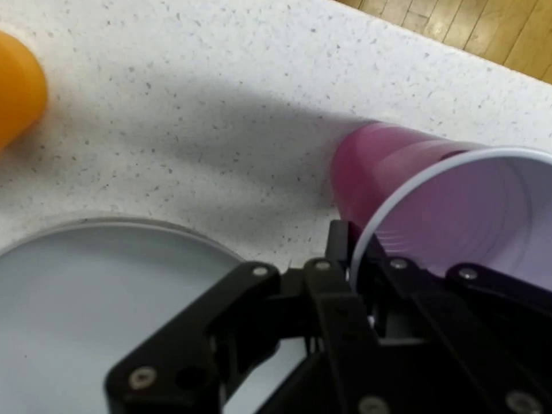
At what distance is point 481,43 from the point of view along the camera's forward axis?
1.073 meters

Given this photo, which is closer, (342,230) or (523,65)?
(342,230)

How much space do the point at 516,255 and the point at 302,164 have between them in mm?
124

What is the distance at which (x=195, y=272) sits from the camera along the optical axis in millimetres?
282

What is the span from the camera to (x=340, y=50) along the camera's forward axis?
0.757 feet

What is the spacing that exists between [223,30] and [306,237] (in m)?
0.137

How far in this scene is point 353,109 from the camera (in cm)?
24.5

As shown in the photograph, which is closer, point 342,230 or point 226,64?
point 342,230

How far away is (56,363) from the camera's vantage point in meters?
0.309

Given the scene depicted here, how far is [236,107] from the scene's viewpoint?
0.241 m

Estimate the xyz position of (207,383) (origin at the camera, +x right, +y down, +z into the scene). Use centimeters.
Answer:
(-1.3, 3.4, 8.2)

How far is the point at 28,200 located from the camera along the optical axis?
259mm

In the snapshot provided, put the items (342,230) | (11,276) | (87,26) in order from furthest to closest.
(11,276) > (87,26) > (342,230)

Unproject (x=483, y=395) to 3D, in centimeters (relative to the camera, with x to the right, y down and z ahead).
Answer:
(3.5, 3.2, 7.2)

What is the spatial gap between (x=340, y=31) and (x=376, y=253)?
14.0 centimetres

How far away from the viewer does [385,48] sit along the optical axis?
23.1 cm

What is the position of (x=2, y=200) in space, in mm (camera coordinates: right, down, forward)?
(-170, -4, 258)

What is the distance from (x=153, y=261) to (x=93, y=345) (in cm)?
8.7

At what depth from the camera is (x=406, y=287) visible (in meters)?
0.115

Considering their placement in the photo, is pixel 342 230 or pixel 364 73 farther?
pixel 364 73

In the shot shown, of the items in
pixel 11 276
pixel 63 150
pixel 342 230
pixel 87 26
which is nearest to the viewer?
pixel 342 230

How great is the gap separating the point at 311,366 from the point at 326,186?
0.185 m

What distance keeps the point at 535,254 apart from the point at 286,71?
15.1 cm
